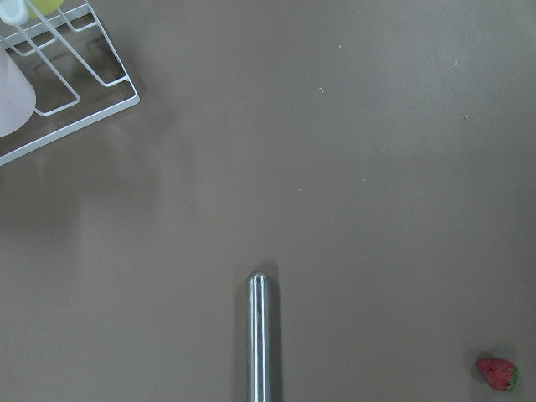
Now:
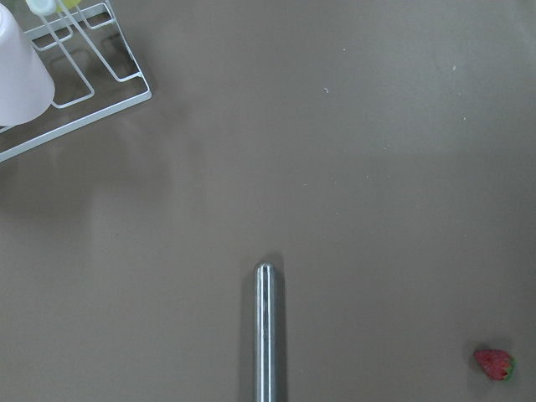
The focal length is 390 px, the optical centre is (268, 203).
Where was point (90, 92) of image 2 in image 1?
[76, 98]
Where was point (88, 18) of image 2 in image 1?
[72, 21]
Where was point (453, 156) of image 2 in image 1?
[455, 156]
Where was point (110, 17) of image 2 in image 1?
[94, 19]
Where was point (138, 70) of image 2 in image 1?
[125, 74]
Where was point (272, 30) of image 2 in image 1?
[264, 28]
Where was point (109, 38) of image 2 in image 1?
[95, 41]
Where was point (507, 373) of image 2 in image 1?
[510, 383]
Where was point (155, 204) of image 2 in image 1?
[145, 214]
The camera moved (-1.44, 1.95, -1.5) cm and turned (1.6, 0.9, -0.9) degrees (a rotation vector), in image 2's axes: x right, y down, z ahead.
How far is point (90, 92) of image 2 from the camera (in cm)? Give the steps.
In image 1: (76, 98)
Lens distortion: small
Corrected for the turn = (76, 98) rotated by (-1.6, -0.9, 0.9) degrees = (71, 106)
Parallax in x = 71 - 90 = -19 px
Pixels from centre = 71 - 268 = -197 px
Depth = (focal length * move right - pixels from centre * move ahead) / parallax = (390 * (-1.44) - (-197) * (-1.5)) / (-19) = (-561.6 - 295.5) / (-19) = -857.1 / (-19) = 45.1 cm
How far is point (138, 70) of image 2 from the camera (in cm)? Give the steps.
In image 1: (125, 74)
Lens distortion: small
Corrected for the turn = (125, 74) rotated by (-1.6, -0.9, 0.9) degrees = (121, 83)
Parallax in x = 121 - 138 = -17 px
Pixels from centre = 121 - 268 = -147 px
Depth = (focal length * move right - pixels from centre * move ahead) / parallax = (390 * (-1.44) - (-147) * (-1.5)) / (-17) = (-561.6 - 220.5) / (-17) = -782.1 / (-17) = 46.0 cm
